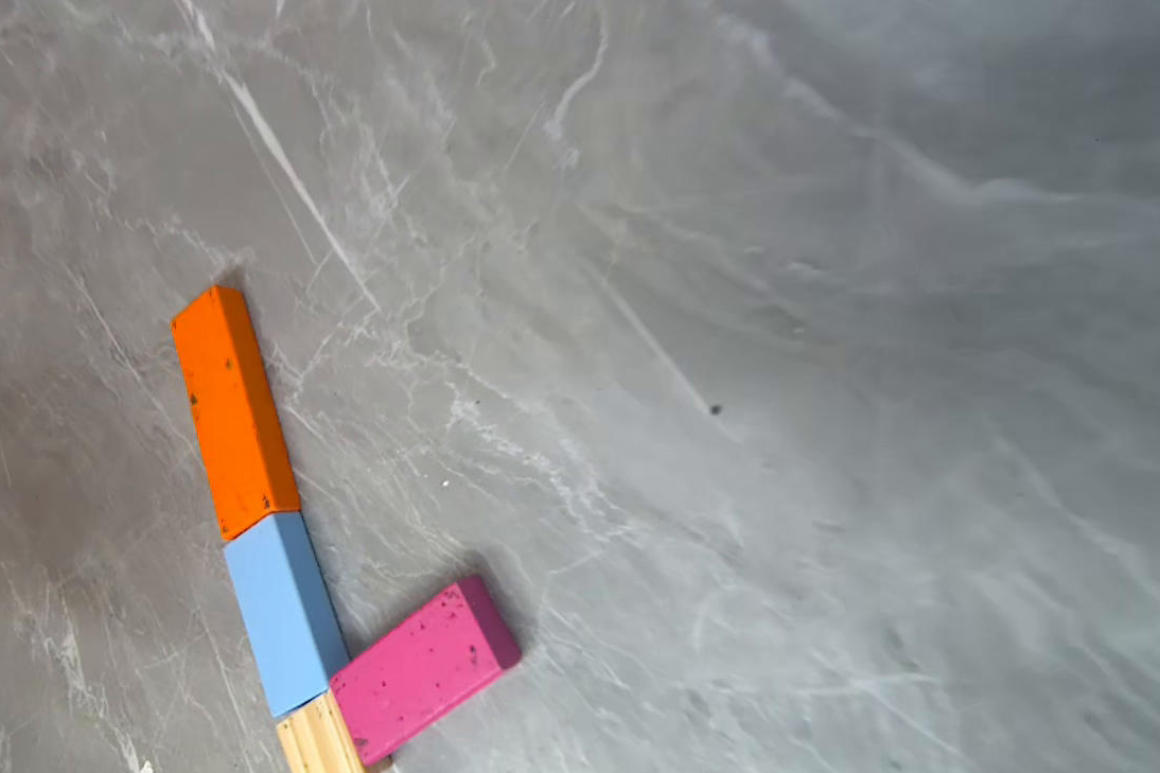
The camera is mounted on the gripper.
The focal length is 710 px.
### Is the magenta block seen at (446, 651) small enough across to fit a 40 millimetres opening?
yes

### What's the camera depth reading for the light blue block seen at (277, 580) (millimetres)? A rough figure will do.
Roughly 249 millimetres from the viewpoint.

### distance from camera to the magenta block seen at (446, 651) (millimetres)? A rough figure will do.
Roughly 214 millimetres from the viewpoint.

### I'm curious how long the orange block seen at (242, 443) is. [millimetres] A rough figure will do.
I make the orange block seen at (242, 443) about 86 millimetres.

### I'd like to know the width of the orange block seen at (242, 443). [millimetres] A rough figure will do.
Best guess: 32 millimetres.

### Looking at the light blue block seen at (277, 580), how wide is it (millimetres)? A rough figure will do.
My estimate is 32 millimetres.

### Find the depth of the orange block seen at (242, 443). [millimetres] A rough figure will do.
About 262 millimetres.

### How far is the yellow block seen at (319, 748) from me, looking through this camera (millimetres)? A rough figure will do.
The yellow block seen at (319, 748) sits about 235 millimetres away.

